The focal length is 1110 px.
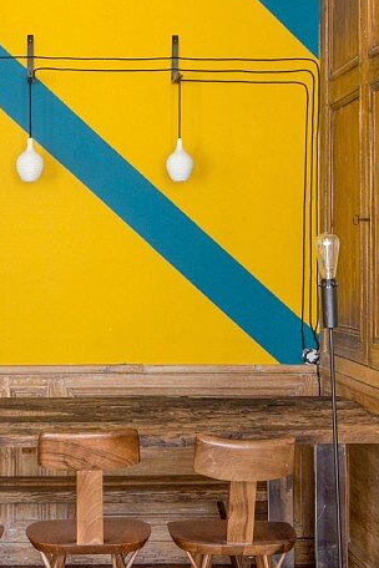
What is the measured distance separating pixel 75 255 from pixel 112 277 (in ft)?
0.59

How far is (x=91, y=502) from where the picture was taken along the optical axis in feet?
10.7

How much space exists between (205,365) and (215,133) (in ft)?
3.18

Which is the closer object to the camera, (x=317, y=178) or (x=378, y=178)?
(x=378, y=178)

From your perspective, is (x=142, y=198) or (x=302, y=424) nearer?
(x=302, y=424)

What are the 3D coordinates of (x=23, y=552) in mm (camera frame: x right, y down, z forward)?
(-694, 1121, 4622)

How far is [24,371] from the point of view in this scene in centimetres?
460

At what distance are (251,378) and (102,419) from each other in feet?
3.69

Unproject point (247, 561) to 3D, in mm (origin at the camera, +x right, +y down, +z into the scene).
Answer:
(227, 1101, 4476)

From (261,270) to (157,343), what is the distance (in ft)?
1.74

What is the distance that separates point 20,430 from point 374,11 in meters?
1.89

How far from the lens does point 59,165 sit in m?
4.61

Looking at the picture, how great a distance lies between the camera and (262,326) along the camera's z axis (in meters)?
4.71

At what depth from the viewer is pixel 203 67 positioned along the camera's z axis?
4670 mm

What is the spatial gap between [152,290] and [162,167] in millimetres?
518

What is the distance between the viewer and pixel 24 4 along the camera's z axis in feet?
15.1

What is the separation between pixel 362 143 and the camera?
4052 millimetres

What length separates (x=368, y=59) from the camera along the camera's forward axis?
3953 mm

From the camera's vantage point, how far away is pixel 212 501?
15.0 feet

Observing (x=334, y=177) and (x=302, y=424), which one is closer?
(x=302, y=424)

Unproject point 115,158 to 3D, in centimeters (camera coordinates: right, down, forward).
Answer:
(-31, -52, 464)
